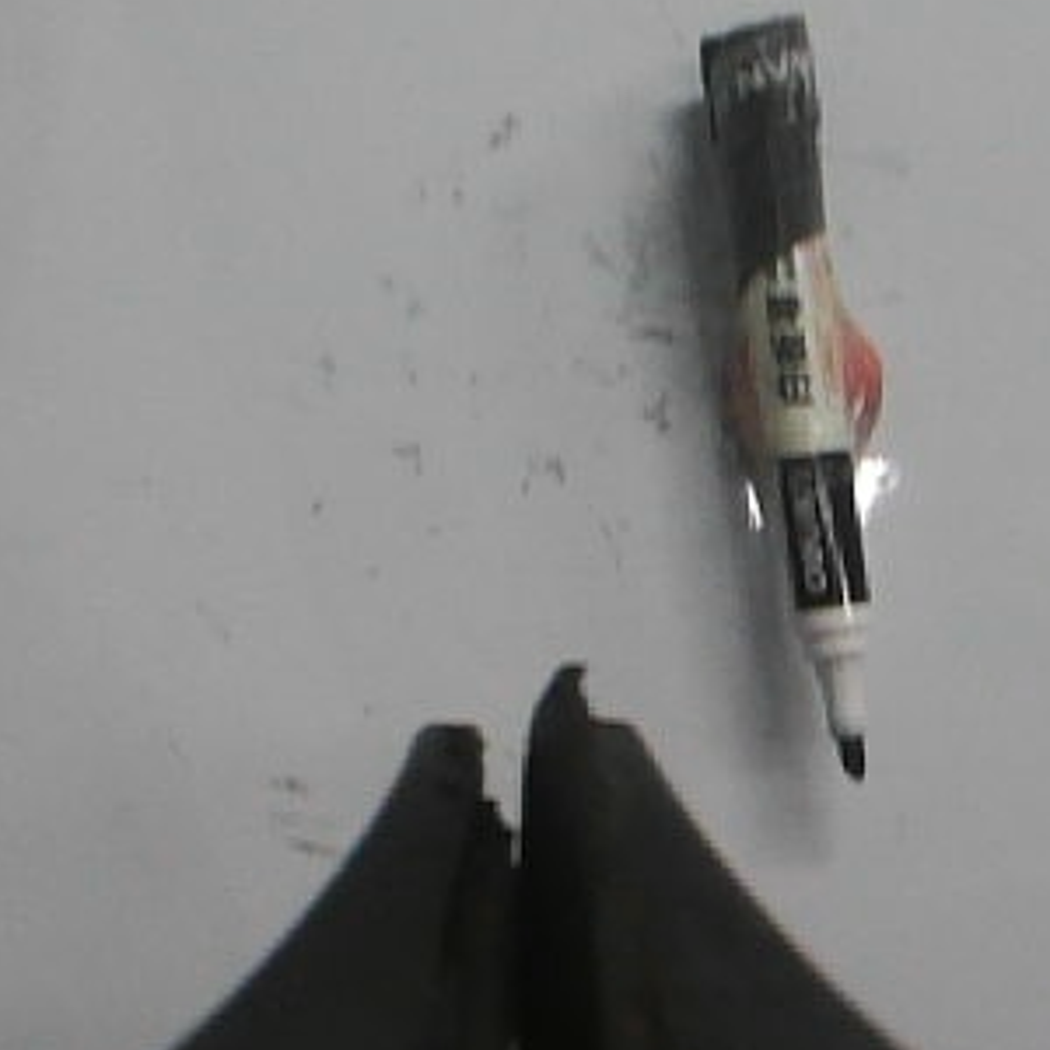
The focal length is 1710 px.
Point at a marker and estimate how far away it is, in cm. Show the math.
Pixel: (761, 92)
Edges: (756, 26), (838, 750)
Size in the image = sqrt((838 - 756)**2 + (750 - 26)**2) = 729 px
True size ~ 13.5 cm
Depth = focal length * true size / size in the image = 1710 * 13.5 / 729 = 31.7 cm
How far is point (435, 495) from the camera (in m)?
0.345
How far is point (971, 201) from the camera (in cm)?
34.6
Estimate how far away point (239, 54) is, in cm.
35.5
